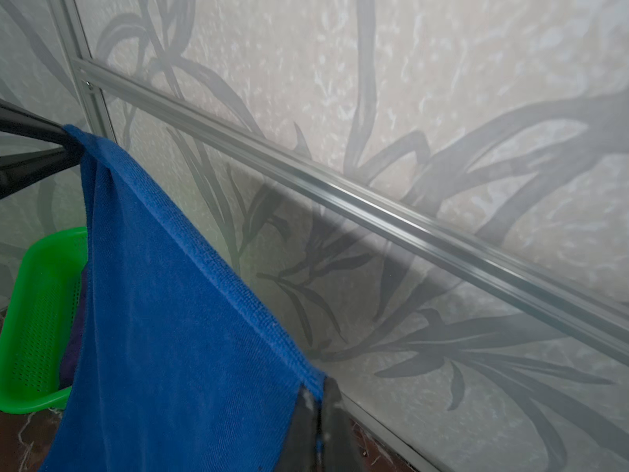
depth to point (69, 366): 44.1 cm
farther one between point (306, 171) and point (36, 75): Point (36, 75)
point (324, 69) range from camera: 28.9 cm
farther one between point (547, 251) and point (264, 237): Point (264, 237)
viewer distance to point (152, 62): 44.0 cm
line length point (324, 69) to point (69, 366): 57.9 cm
